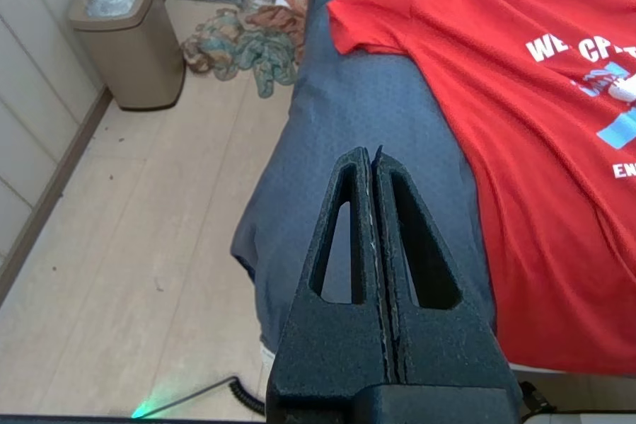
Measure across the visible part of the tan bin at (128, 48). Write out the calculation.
Real span ≈ 23.1 cm
Edge pixels: (93, 63), (173, 30)
Span in the image = √((173 − 93)² + (63 − 30)²) = 87 px
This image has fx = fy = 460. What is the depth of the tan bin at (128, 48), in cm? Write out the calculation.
Depth = focal length × real span ÷ span in the image = 460 × 23.1 ÷ 87 = 122.1 cm
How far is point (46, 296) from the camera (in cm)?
104.5
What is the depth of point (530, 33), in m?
0.472
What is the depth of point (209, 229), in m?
1.104
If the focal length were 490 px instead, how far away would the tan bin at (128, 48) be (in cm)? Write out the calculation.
Depth = focal length × real span ÷ span in the image = 490 × 23.1 ÷ 87 = 130.1 cm
